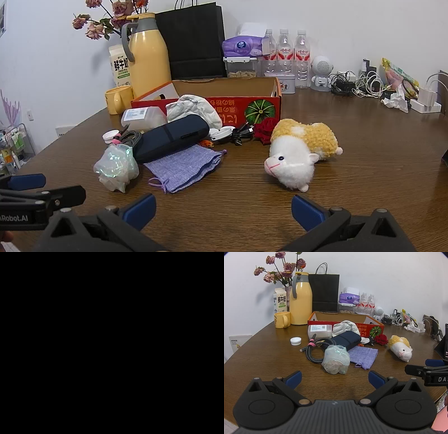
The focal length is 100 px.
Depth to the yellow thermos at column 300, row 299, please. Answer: Around 50.3 cm.
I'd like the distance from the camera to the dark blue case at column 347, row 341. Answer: Looks like 32.9 cm.
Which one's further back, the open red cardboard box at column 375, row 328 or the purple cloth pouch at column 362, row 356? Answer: The open red cardboard box lies farther out.
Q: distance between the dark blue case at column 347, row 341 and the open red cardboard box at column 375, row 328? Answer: Approximately 17.5 cm.
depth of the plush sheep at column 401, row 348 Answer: Depth: 29.8 cm.
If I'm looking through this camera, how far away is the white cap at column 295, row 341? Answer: Somewhere near 34.5 cm.
